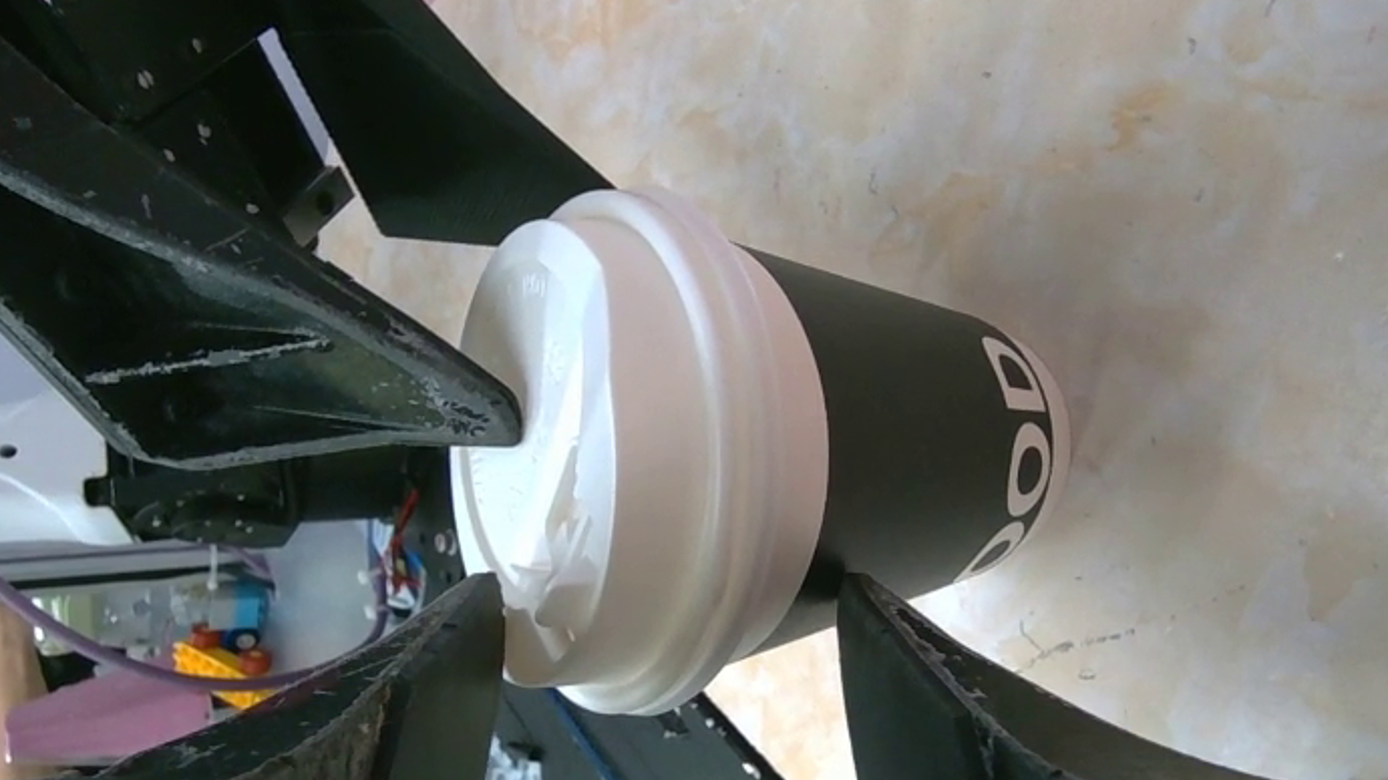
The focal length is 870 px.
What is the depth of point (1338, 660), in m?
0.160
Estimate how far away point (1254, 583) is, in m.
0.170
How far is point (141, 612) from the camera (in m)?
0.797
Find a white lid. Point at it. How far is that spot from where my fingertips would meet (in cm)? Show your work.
Where the fingertips would meet: at (673, 590), depth ≈ 14.9 cm
White lid: at (640, 519), depth ≈ 12.3 cm
Forward = object depth - fingertip depth = 12.3 - 14.9 = -2.6 cm
Right of the fingertips ≈ -0.4 cm
Down from the fingertips ≈ -1.4 cm
Total distance = sqrt(forward^2 + right^2 + down^2) = sqrt((-2.6)^2 + (-0.4)^2 + (-1.4)^2) = 3.0 cm
